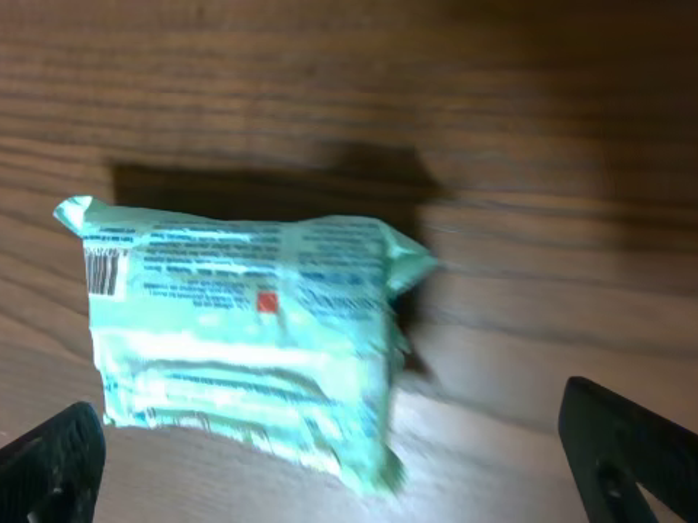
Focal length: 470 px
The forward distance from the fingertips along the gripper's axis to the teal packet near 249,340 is 1.3in.
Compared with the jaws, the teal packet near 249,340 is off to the left.
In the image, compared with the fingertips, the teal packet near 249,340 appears higher.
